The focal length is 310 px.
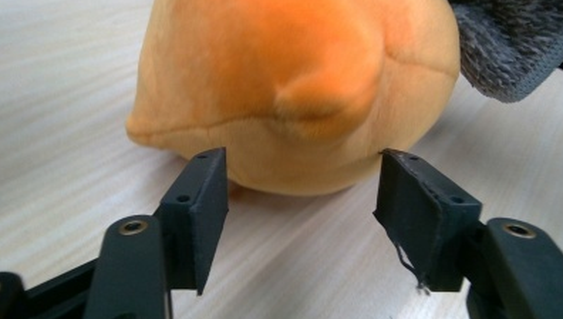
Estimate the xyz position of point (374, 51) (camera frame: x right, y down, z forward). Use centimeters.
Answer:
(3.0, -3.5, 10.0)

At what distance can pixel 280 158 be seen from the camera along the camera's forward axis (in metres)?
0.117

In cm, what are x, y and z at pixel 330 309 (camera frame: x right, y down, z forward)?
(2.1, 6.3, 13.0)

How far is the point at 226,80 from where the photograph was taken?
0.360 ft

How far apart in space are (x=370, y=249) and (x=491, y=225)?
0.091 m

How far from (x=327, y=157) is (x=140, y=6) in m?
0.238

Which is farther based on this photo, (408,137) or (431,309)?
(431,309)

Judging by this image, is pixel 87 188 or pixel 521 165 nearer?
pixel 87 188

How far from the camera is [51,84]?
0.598ft

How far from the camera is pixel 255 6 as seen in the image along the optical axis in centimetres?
9.9

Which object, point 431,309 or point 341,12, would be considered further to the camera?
point 431,309

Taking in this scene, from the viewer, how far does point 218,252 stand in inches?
5.39

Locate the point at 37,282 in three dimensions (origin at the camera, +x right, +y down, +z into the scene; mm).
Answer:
(-93, 47, 115)

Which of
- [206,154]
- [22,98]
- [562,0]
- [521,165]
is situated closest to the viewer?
[206,154]

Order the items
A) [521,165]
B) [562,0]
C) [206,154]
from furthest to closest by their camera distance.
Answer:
[521,165] > [562,0] > [206,154]

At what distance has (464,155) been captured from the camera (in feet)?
0.687

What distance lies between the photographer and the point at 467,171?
0.657 ft

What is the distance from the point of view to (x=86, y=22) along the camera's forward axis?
0.230 meters

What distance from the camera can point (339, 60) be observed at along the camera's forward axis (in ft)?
0.319

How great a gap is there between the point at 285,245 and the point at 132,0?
0.251 metres

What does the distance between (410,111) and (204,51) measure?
2.95 inches

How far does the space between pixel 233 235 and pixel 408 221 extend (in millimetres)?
83

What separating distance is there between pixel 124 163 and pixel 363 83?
0.409ft
